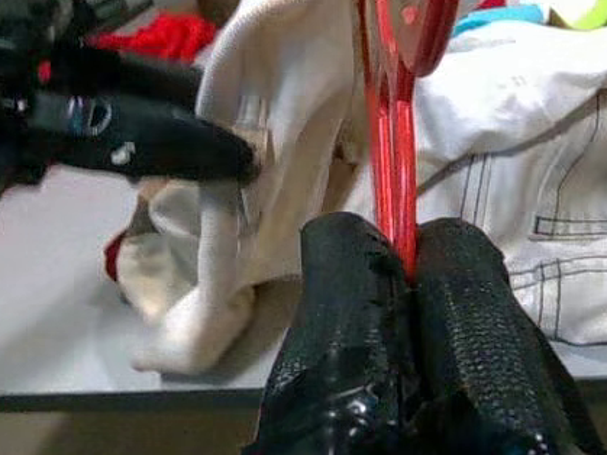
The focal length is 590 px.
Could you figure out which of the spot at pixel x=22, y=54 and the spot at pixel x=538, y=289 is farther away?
the spot at pixel x=538, y=289
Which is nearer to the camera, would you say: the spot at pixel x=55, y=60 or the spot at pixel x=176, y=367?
the spot at pixel x=55, y=60
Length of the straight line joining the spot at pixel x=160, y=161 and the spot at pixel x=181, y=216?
85mm
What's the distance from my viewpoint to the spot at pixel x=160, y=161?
184mm
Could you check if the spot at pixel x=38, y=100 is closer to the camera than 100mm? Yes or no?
no
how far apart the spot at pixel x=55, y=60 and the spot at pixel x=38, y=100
29mm
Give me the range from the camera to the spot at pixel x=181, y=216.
267mm
